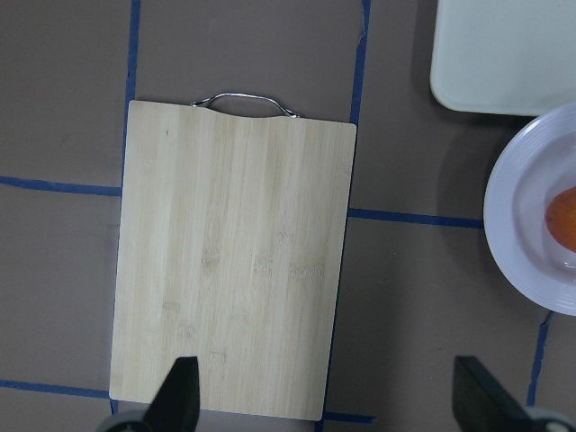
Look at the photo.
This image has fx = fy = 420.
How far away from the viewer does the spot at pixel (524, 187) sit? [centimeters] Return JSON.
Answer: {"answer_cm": 42.7}
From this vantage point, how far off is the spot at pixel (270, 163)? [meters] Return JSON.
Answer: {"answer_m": 0.443}
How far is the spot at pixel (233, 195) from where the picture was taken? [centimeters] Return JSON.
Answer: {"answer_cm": 44.6}
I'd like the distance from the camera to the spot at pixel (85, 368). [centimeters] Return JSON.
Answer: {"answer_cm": 48.1}
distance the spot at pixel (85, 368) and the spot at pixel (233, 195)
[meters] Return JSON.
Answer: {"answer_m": 0.266}
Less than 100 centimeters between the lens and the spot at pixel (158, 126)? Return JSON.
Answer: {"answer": true}
